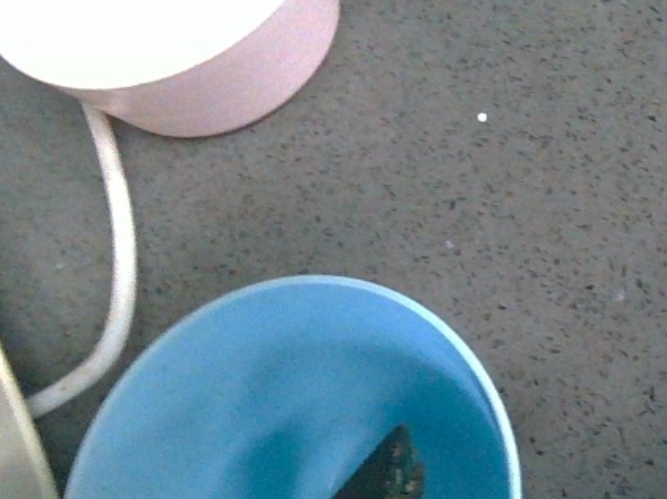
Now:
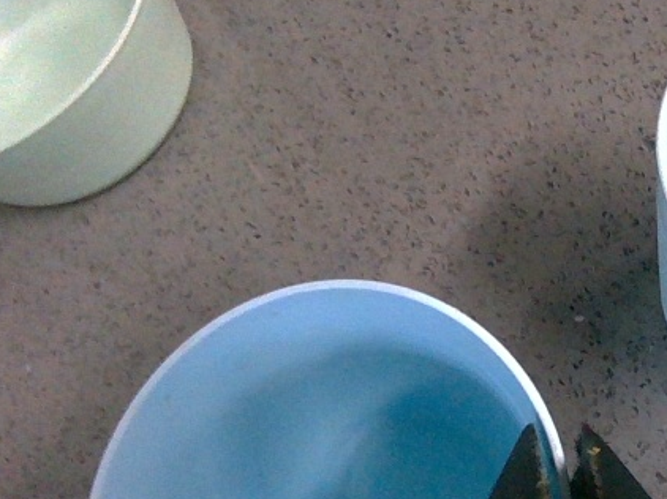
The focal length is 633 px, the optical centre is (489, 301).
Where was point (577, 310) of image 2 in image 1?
out of view
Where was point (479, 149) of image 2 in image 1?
out of view
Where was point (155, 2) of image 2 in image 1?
out of view
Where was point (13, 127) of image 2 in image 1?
out of view
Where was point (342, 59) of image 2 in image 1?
out of view
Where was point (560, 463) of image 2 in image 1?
on the gripper
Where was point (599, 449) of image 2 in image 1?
on the gripper
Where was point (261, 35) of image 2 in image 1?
out of view
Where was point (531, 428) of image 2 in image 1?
on the gripper
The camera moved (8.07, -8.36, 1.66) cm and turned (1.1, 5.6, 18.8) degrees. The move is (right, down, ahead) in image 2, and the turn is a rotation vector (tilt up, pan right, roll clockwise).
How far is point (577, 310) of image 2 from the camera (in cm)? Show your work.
In image 1: out of view, so can't triangulate
Depth by eye ≈ 18.7 cm
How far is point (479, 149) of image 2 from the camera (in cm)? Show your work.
In image 1: out of view, so can't triangulate
Depth by eye ≈ 20.8 cm
